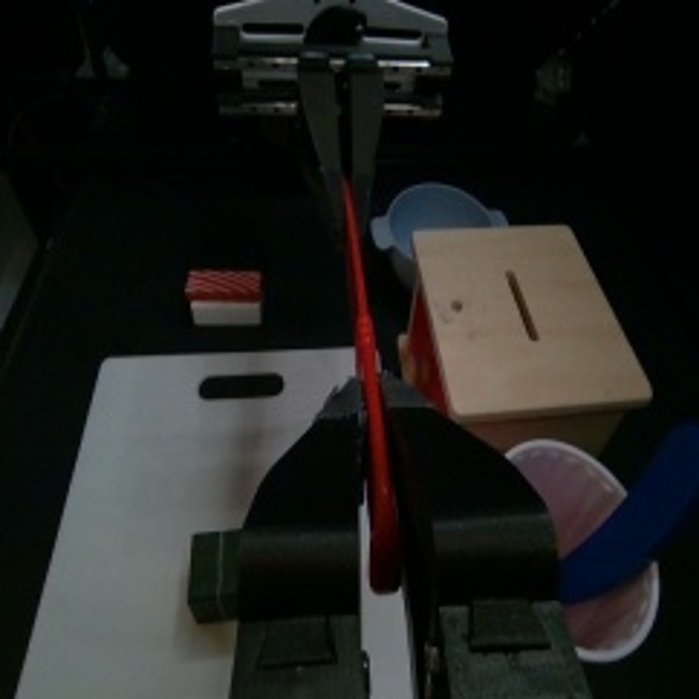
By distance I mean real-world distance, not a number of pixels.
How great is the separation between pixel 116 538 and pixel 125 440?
6.9 cm

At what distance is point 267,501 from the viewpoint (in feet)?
0.267

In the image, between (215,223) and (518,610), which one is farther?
(215,223)

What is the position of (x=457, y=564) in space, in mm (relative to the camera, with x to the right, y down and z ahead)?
(17, 25, 71)

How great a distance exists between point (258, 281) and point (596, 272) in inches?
15.64

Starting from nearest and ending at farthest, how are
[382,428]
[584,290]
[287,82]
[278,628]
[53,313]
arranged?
[278,628]
[382,428]
[287,82]
[584,290]
[53,313]

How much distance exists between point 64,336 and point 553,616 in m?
0.499

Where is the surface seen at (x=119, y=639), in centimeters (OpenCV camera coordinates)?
(-16.3, 15.4, 31.8)

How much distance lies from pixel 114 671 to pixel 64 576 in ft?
0.233

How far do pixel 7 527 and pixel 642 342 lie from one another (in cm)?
61.2

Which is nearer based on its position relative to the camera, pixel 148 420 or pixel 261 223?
pixel 148 420

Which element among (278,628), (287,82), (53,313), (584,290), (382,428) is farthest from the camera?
(53,313)

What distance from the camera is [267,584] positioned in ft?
0.233

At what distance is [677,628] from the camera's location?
1.109ft

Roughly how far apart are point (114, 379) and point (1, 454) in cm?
9.8

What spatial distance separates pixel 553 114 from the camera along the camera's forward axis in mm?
723

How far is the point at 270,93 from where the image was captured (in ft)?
0.855

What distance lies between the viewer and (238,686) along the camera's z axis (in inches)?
2.61

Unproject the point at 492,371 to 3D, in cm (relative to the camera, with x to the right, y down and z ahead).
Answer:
(9.9, 1.1, 31.3)

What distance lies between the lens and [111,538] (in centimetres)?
35.3

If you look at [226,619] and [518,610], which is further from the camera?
[226,619]

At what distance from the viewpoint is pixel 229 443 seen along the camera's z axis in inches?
15.75

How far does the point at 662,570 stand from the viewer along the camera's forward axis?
36.1cm
